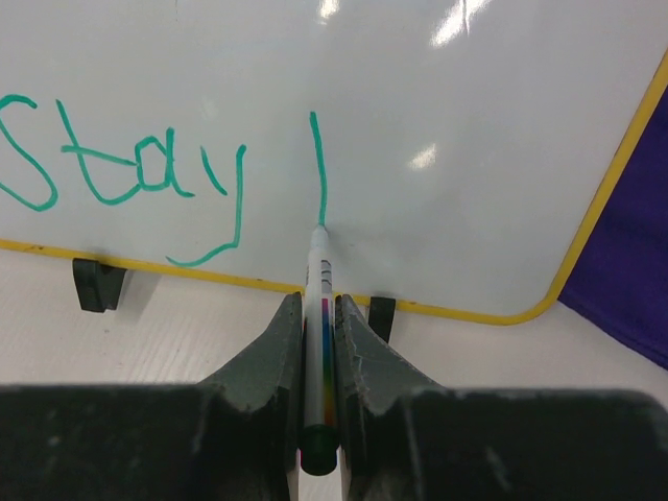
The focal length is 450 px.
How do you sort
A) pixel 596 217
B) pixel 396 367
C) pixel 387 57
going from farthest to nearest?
pixel 596 217 → pixel 387 57 → pixel 396 367

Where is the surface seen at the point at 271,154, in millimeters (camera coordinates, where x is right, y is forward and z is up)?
(-28, 206, 44)

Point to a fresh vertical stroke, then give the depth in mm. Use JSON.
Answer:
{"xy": [320, 167], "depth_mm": 208}

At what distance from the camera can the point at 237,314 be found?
0.862 ft

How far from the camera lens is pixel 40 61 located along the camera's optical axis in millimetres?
191

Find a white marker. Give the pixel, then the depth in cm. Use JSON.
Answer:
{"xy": [320, 303], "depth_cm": 14.4}

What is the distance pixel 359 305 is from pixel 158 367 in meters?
0.119

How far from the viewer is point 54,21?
182 mm

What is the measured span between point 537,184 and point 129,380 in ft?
0.767

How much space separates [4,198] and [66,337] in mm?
83

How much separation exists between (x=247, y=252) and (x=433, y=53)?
128mm

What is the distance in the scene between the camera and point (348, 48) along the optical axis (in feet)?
0.593

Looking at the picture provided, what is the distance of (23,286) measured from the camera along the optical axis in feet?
0.873

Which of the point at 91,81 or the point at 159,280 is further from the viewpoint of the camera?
the point at 159,280

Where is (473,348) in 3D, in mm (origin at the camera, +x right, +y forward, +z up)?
(80, 259, -56)

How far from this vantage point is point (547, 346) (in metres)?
0.261

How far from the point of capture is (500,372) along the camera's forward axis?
10.05 inches

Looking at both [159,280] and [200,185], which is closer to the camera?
[200,185]

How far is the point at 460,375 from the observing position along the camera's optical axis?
0.254m
